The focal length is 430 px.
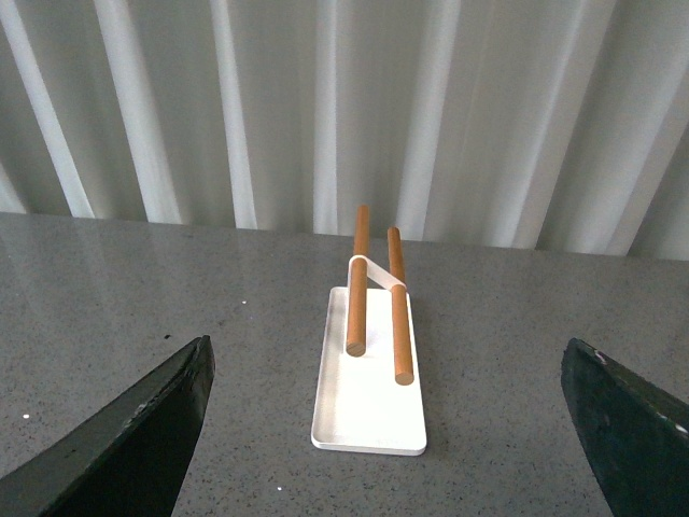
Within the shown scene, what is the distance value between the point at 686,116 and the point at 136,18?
30.25 inches

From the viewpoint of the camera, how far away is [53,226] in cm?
73.4

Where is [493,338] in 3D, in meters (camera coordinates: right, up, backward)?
(0.184, -0.091, -0.529)

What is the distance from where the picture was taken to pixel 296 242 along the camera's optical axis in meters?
0.719

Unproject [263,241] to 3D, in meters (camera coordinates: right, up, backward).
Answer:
(-0.135, 0.039, -0.714)

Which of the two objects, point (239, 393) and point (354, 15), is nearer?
point (239, 393)

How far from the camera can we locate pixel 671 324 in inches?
22.45

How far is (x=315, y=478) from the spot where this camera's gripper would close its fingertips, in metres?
0.308

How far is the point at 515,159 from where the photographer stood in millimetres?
667

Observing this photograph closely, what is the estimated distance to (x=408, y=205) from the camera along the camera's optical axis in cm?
71.4

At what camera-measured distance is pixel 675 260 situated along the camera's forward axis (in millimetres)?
734

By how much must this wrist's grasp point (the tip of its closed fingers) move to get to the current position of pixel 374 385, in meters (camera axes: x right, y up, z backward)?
(0.022, -0.105, -0.350)

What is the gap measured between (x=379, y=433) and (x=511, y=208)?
46.3 centimetres

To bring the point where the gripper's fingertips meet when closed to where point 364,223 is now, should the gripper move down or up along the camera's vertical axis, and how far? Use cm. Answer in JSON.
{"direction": "up", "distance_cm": 6.8}

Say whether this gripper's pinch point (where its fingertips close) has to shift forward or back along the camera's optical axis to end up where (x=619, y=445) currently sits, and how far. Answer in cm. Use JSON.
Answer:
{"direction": "back", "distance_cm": 2.1}

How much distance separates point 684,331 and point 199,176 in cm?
76.2

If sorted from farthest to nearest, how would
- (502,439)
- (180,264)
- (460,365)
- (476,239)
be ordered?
(476,239) → (180,264) → (460,365) → (502,439)

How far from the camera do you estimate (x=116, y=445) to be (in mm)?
65

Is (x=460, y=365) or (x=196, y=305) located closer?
(x=460, y=365)

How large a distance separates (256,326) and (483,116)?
1.470 ft

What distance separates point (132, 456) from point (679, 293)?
78.4 centimetres

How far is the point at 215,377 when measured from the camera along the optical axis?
456 millimetres

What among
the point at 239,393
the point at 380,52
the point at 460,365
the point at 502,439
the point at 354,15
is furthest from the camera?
the point at 380,52

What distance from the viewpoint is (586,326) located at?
1.835 feet

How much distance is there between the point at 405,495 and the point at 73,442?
0.343 metres

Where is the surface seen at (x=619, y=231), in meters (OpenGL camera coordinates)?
(0.455, 0.057, -0.704)

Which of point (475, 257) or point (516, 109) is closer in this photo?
point (516, 109)
